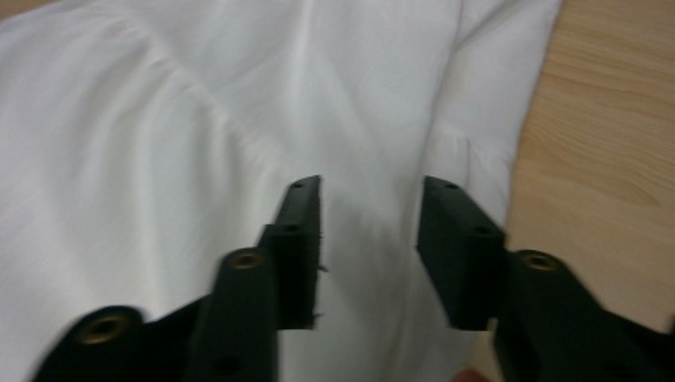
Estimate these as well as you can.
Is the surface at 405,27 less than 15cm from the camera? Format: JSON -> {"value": false}
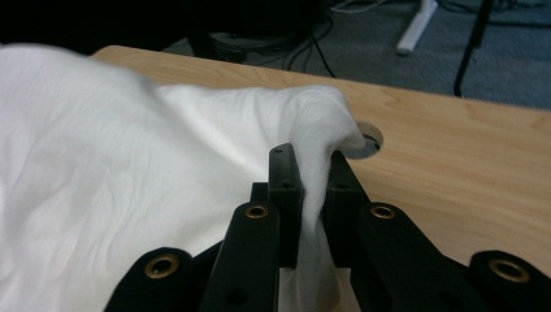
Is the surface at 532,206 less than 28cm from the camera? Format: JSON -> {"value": true}
